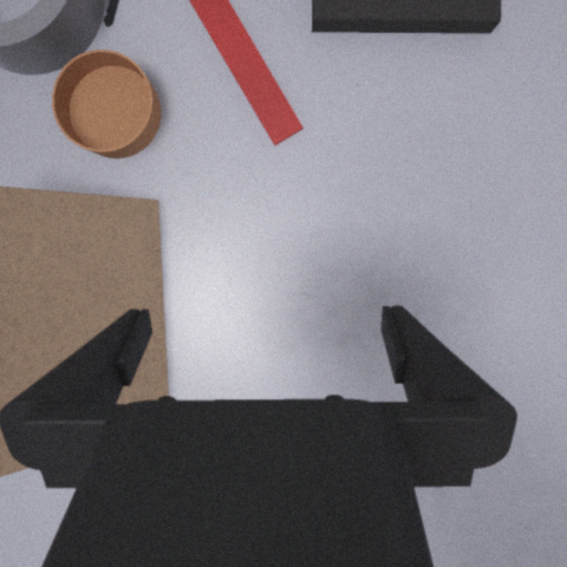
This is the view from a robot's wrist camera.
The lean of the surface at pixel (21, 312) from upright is 39°.
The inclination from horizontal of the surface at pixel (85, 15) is 90°.
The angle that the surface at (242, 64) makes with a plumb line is 90°.
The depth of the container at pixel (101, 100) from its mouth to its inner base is 2.1cm.
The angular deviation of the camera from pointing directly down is 2°.
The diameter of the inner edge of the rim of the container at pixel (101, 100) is 6.3cm.
